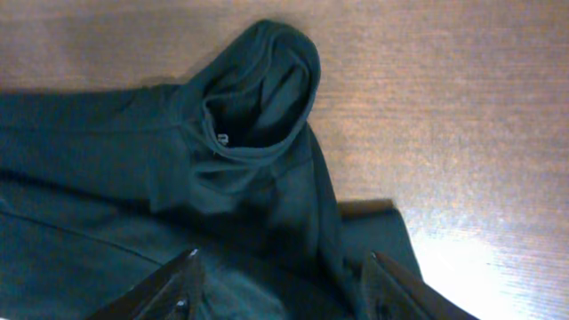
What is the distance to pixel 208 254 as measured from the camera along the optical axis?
260 mm

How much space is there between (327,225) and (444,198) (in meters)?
0.096

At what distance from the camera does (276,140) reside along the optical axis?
240 millimetres

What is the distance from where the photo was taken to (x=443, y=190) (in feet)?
0.761

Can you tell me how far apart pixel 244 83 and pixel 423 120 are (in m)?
0.151

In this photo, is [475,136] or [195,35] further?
[195,35]

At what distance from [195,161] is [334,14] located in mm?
179

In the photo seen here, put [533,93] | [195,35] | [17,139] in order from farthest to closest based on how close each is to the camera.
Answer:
[17,139] → [195,35] → [533,93]

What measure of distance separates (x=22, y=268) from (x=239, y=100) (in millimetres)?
328

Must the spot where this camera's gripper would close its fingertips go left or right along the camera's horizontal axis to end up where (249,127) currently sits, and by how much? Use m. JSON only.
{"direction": "left", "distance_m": 0.028}

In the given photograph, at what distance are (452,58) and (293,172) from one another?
0.156m

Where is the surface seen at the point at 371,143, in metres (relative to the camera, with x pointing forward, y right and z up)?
(0.243, 0.075, 0.013)

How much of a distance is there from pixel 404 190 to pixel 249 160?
0.131 metres

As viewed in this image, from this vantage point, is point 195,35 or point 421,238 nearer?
point 421,238

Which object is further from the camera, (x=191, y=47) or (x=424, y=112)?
(x=191, y=47)

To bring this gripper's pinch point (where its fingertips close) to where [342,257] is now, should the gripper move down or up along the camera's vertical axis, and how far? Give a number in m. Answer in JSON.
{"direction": "down", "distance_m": 0.046}

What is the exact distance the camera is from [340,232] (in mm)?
240

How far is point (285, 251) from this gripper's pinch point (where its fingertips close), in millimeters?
164

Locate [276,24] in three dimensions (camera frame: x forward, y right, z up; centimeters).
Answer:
(23.9, -0.4, 11.2)

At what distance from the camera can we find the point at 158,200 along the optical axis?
11.18 inches

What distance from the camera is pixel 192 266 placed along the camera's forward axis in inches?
3.41

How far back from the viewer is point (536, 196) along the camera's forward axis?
8.60 inches

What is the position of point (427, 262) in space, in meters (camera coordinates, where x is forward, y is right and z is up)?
(0.237, 0.120, -0.086)

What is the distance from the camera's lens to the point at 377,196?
9.58 inches

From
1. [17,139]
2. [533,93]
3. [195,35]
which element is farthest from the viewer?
[17,139]

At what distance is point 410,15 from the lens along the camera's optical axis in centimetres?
23.3

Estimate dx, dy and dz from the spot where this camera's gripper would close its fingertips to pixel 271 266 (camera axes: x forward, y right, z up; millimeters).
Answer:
(156, -9, -58)
